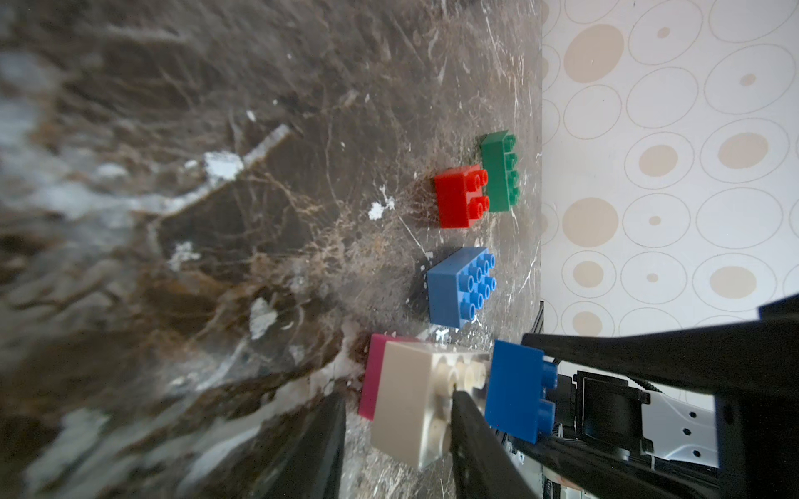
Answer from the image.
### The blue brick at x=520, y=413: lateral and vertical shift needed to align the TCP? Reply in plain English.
The offset is 0.048 m right and 0.013 m down.

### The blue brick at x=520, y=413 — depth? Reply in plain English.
I'd say 0.108 m.

